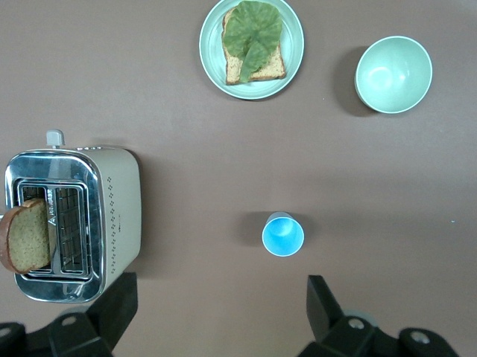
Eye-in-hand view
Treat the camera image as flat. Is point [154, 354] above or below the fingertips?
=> Below
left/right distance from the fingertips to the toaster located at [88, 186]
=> Left: 22.6 centimeters
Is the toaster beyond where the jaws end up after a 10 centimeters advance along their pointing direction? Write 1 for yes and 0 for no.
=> 1
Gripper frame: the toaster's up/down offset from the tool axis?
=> Up: 3.0 centimeters
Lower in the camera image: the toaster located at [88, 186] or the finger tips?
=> The finger tips
